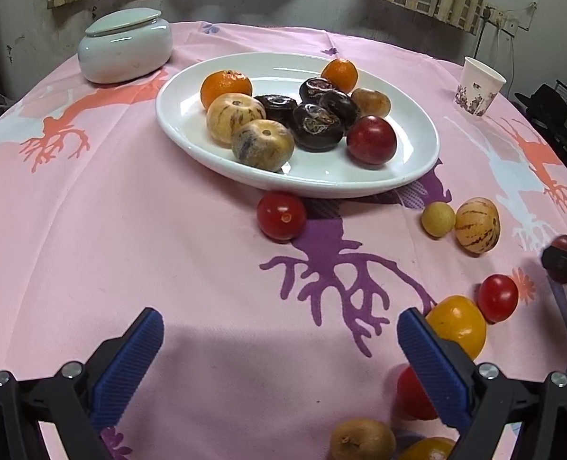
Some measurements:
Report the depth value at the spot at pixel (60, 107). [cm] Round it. I'd say 25 centimetres.
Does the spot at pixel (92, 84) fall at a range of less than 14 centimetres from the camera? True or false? false
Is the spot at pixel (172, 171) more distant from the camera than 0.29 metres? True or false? false
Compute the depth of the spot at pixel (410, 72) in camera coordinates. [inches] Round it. It's about 16 inches away.
